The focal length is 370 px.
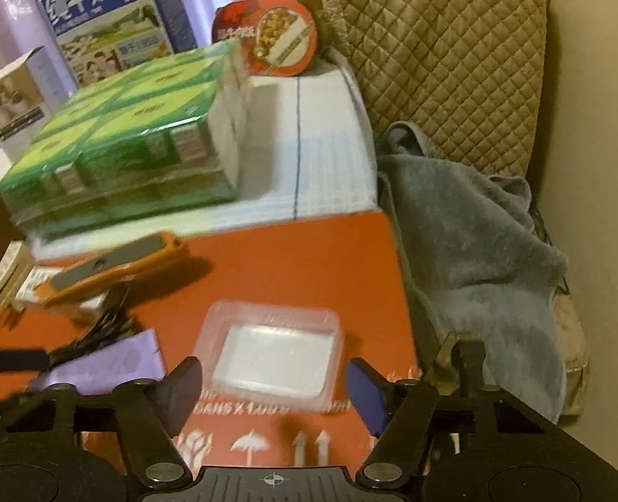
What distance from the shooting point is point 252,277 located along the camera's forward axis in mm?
287

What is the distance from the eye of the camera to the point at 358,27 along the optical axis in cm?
53.6

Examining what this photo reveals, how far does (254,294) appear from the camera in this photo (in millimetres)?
276

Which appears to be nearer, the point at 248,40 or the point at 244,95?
the point at 244,95

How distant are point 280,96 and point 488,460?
0.51 meters

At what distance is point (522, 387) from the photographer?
18.48 inches

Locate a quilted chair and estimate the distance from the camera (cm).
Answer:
[438, 47], 55.1 cm

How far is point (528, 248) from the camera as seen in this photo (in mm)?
523

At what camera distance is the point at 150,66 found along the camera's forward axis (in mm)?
420

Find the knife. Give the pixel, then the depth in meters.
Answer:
(115, 270), 0.259 meters

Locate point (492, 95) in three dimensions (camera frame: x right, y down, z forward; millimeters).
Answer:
(349, -295, 598)

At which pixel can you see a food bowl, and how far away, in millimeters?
(269, 36), 503 millimeters

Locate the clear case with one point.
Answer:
(274, 355)

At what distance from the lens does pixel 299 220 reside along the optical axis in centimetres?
32.1

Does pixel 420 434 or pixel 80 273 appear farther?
pixel 80 273

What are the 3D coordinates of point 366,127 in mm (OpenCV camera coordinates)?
(73, -152, 439)

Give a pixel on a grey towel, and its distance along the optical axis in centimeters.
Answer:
(473,241), 54.4 centimeters

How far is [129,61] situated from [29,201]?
34.2cm

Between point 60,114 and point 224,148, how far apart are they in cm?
27.6

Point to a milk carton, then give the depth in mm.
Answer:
[110, 7], 440 mm

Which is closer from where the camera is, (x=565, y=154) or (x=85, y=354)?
(x=85, y=354)

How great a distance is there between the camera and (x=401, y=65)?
0.56 meters

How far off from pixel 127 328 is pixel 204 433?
0.355 feet
